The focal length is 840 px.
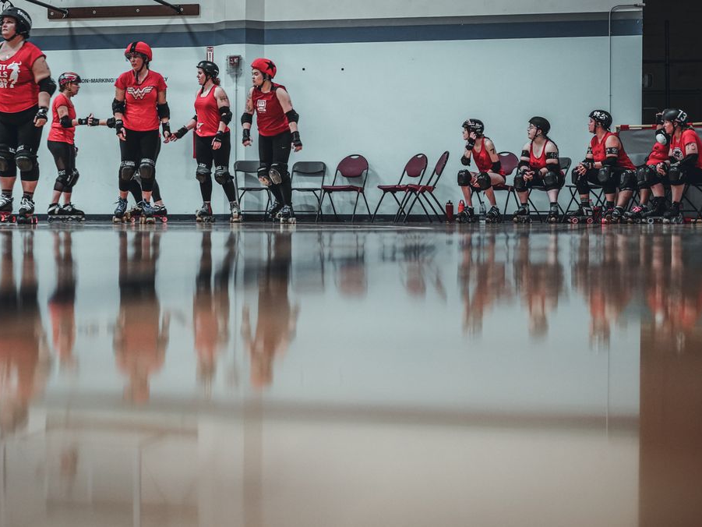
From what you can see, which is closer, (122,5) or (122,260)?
(122,260)

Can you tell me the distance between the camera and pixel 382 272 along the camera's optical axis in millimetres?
2040

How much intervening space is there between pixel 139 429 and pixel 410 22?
43.5 ft

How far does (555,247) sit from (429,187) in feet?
30.6

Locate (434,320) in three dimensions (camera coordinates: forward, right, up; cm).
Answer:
(108, 11, -7)

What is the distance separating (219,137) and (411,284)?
801cm

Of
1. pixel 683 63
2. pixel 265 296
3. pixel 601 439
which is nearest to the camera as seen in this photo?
pixel 601 439

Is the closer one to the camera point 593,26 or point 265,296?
point 265,296

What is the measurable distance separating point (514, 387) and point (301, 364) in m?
0.20

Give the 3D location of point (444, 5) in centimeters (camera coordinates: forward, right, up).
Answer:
(1309, 145, 400)

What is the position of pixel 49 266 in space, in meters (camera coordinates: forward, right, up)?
(2.24, -0.81, -0.01)

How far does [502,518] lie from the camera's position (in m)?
0.35

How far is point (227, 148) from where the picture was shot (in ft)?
31.6

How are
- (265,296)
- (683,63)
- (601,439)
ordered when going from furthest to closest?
(683,63)
(265,296)
(601,439)

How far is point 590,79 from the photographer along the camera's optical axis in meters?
12.9

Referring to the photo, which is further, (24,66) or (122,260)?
(24,66)

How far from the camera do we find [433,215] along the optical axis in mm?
13136

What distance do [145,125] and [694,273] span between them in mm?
8238

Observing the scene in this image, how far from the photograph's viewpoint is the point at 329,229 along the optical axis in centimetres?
690

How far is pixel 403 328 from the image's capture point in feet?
3.32

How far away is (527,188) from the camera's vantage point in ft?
38.0

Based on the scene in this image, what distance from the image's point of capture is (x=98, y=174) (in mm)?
13584

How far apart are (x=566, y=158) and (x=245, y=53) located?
5.14 m
